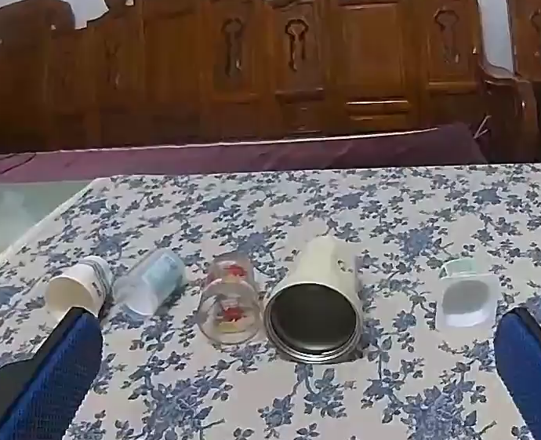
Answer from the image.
The camera sees pixel [157, 205] at a depth of eighty-six centimetres.
The camera sees pixel [373, 157] at a depth of one hundred twenty-nine centimetres.
The camera sees pixel [380, 3] at a depth of one hundred forty-one centimetres.
The camera sees pixel [395, 174] at a depth of eighty-seven centimetres.
